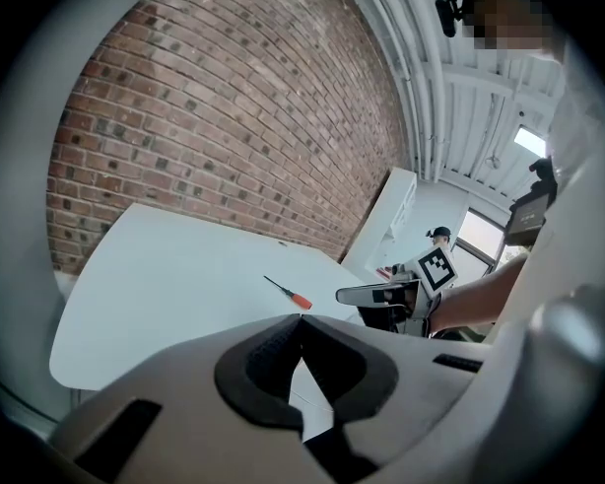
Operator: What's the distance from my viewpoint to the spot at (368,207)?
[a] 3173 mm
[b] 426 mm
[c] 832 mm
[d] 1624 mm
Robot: d
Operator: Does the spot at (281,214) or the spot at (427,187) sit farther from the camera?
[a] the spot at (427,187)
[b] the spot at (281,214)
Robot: a
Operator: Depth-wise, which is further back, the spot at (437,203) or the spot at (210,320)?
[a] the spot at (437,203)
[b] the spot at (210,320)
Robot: a
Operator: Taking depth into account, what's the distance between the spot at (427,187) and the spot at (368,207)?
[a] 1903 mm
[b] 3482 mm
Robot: a
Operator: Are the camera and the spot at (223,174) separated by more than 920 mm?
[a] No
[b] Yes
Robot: a
